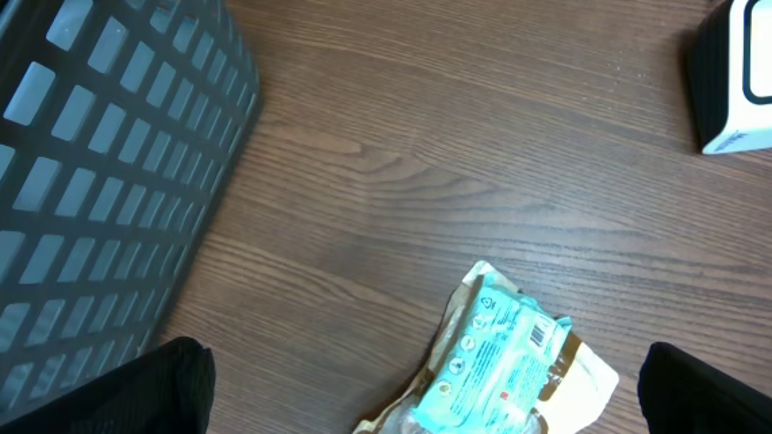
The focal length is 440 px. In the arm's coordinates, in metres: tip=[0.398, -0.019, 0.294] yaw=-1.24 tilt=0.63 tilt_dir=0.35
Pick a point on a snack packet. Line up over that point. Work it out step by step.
Snack packet: at (514, 384)
Spot straight below the gripper: (421, 306)
Offset right in the picture ≈ 0.071 m
Offset up in the picture ≈ -0.056 m
Picture right, in the arm's axes = (cos(yaw), sin(yaw)) = (cos(-1.24), sin(-1.24)) = (0.325, -0.946)
Picture up, in the arm's axes = (-sin(yaw), cos(yaw)) = (0.946, 0.325)
Move = offset right · picture right + offset up · picture up = 0.071 · (0.325, -0.946) + (-0.056) · (0.946, 0.325) = (-0.030, -0.085) m
Target = tip + move = (0.398, -0.019) + (-0.030, -0.085) = (0.368, -0.104) m
Distance to move = √((-0.030)² + (-0.085)²) = 0.090 m
Lined up before the move (within 0.02 m)? 0.090 ≥ 0.02, so no
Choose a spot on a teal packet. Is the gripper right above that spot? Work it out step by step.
Teal packet: at (480, 396)
Spot straight below the gripper: (421, 306)
Offset right in the picture ≈ 0.045 m
Offset up in the picture ≈ -0.065 m
Picture right, in the arm's axes = (cos(yaw), sin(yaw)) = (cos(-1.24), sin(-1.24)) = (0.325, -0.946)
Picture up, in the arm's axes = (-sin(yaw), cos(yaw)) = (0.946, 0.325)
Move = offset right · picture right + offset up · picture up = 0.045 · (0.325, -0.946) + (-0.065) · (0.946, 0.325) = (-0.047, -0.064) m
Target = tip + move = (0.398, -0.019) + (-0.047, -0.064) = (0.351, -0.083) m
Distance to move = √((-0.047)² + (-0.064)²) = 0.079 m
Lined up (within 0.02 m)? 0.079 ≥ 0.02, so no
